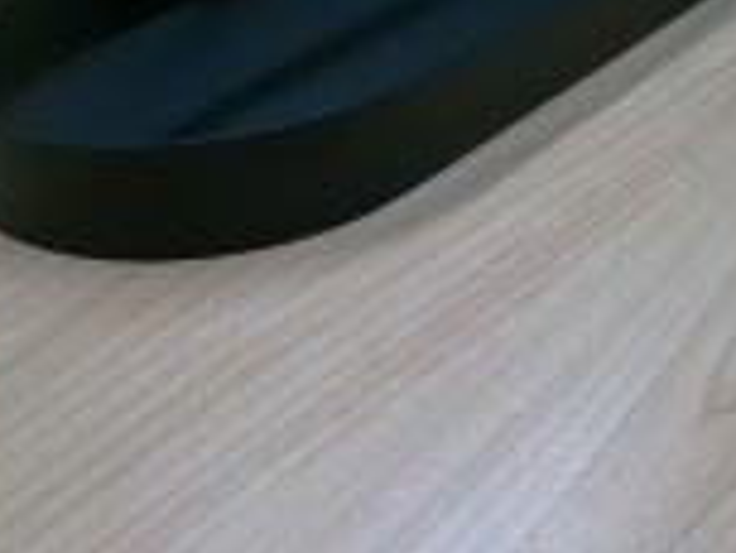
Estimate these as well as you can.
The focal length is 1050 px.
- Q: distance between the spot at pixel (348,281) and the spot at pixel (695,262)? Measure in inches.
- 2.9in
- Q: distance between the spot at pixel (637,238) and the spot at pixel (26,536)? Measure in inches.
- 5.8in
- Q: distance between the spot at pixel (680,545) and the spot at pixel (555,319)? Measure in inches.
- 2.4in
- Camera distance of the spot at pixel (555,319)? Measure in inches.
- 8.7in
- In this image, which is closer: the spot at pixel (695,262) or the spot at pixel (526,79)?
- The spot at pixel (695,262)
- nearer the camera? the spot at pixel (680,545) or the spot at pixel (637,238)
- The spot at pixel (680,545)
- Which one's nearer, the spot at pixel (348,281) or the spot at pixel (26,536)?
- The spot at pixel (26,536)
